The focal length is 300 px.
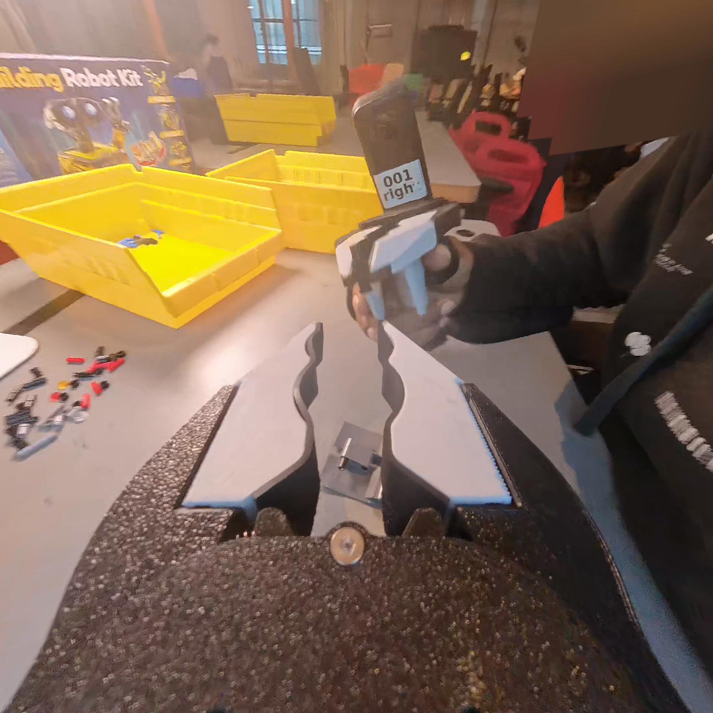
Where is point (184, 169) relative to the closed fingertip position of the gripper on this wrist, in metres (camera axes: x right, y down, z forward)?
(-0.335, -0.348, 0.428)

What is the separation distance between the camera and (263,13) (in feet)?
11.471

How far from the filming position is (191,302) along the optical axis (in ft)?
1.067

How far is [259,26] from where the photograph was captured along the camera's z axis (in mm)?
3424

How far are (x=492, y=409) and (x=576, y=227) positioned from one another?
343mm

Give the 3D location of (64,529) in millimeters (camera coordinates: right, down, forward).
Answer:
(-188, 112, 193)

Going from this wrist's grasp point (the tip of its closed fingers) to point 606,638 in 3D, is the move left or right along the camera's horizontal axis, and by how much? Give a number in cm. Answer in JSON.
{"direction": "right", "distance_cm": 3.8}

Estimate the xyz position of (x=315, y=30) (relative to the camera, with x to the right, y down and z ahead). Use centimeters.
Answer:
(-52.7, -414.9, 380.9)

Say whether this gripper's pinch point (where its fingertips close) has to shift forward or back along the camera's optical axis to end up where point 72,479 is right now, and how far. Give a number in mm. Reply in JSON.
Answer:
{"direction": "forward", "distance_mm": 64}

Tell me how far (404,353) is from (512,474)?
0.179 ft

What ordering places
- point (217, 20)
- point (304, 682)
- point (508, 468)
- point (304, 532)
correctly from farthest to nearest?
1. point (217, 20)
2. point (304, 532)
3. point (508, 468)
4. point (304, 682)

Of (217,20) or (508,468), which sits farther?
(217,20)

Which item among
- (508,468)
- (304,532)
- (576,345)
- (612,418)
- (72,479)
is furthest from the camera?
(576,345)

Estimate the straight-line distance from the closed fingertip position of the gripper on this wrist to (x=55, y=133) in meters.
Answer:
0.592

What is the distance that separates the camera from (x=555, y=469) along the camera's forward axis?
0.070m

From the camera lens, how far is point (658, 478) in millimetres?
184

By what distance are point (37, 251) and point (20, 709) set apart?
0.489 m

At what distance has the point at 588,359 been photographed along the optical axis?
0.358 metres

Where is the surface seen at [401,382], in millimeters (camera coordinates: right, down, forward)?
(15, 8, 98)

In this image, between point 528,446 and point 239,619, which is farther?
point 528,446

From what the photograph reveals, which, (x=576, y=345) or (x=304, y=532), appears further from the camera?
(x=576, y=345)

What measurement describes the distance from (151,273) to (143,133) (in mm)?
280

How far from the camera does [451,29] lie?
3.470 m

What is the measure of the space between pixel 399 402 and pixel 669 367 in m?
0.192

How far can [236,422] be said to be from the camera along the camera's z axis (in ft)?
0.268

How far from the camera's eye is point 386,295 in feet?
0.766

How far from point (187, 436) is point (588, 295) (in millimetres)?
411
